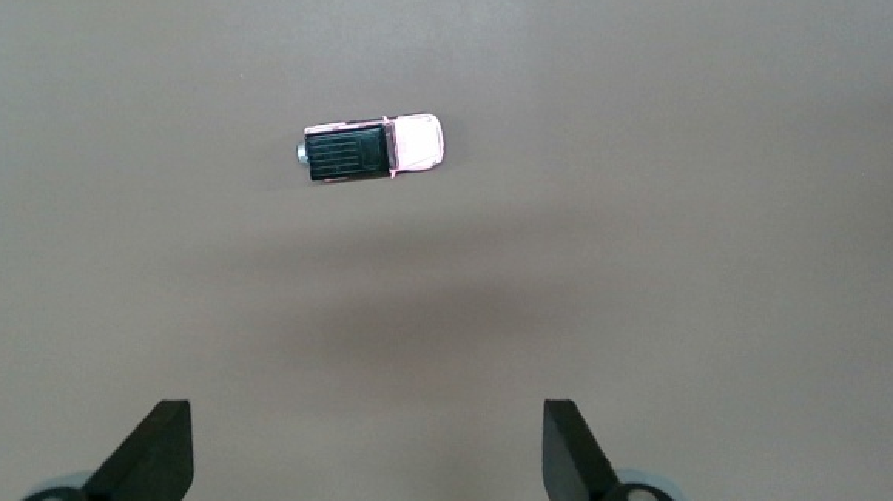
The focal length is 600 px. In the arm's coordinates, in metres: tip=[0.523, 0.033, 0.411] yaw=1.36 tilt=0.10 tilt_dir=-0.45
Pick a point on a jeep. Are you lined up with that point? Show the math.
Jeep: at (372, 148)
Going straight down, the gripper lands at: (406, 172)
Gap right in the picture ≈ -0.028 m
Gap up in the picture ≈ 0.028 m
Picture right, in the arm's axes = (cos(yaw), sin(yaw)) = (cos(1.36), sin(1.36)) = (0.209, 0.978)
Picture up, in the arm's axes = (-sin(yaw), cos(yaw)) = (-0.978, 0.209)
Move = gap right × picture right + gap up × picture up = -0.028 × (0.209, 0.978) + 0.028 × (-0.978, 0.209) = (-0.033, -0.022) m
New position = tip + move = (0.523, 0.033) + (-0.033, -0.022) = (0.490, 0.011) m
Distance to move = √((-0.033)² + (-0.022)²) = 0.040 m
Lined up (within 0.02 m)? 0.040 ≥ 0.02, so no
